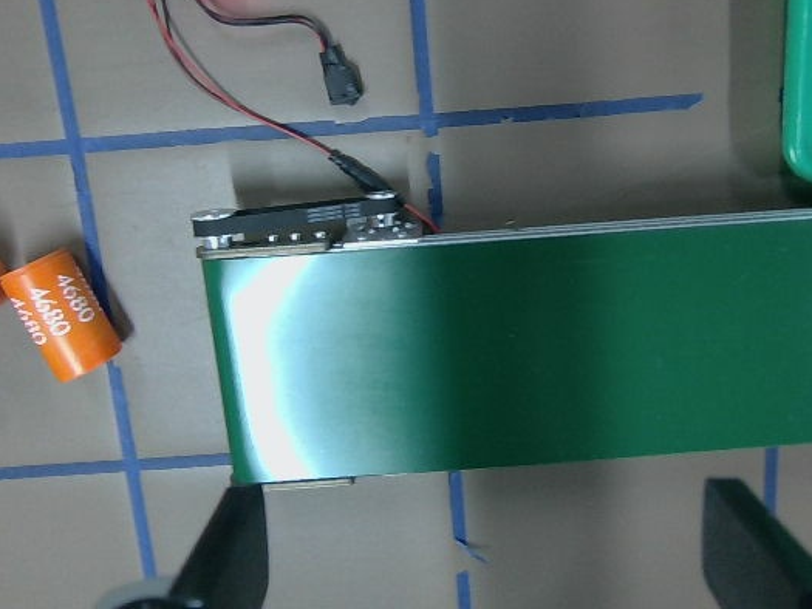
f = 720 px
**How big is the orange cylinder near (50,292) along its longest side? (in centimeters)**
7.9 centimeters

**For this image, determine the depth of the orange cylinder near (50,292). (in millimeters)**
464 millimeters

